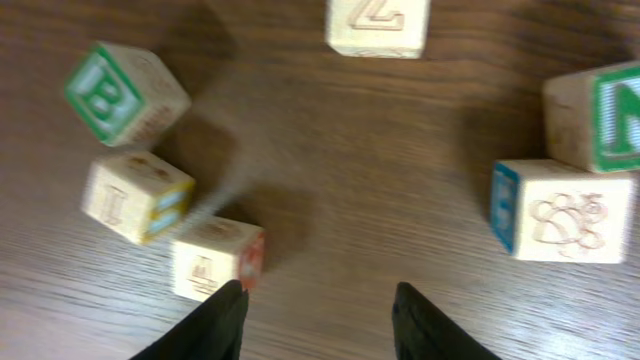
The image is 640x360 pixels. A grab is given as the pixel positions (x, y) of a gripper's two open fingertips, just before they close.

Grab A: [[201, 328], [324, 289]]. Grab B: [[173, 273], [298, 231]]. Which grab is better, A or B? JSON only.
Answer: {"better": "B", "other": "misses"}

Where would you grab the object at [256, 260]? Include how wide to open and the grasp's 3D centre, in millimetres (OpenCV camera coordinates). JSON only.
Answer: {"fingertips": [[214, 194], [215, 296]], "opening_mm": 57, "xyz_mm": [-52, 35, 164]}

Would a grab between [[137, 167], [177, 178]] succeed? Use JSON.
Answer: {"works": false, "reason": "too_narrow"}

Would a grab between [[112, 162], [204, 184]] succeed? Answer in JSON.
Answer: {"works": true}

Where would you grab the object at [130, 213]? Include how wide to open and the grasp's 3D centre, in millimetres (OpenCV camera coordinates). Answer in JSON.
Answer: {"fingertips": [[159, 247], [178, 142]], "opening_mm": 59, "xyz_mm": [-75, 9, 163]}

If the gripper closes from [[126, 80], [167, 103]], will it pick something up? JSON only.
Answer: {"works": false, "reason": "too_narrow"}

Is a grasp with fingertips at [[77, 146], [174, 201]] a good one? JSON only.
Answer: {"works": false, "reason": "misses"}

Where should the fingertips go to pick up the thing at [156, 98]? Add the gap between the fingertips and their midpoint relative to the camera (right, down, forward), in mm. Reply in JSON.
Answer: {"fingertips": [[102, 30], [206, 138]], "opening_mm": 70, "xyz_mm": [-75, -44, 150]}

